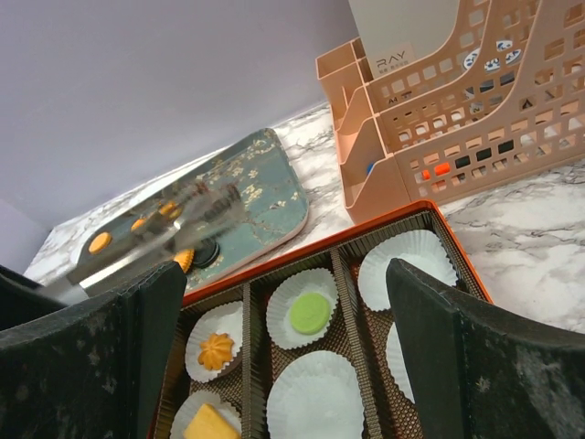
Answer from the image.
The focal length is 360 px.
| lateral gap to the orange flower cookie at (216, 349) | 8 cm to the left. |
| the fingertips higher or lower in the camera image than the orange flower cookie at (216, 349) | Higher. |
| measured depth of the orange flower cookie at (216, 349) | 39 cm. |
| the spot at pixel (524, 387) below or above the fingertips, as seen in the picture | Below. |
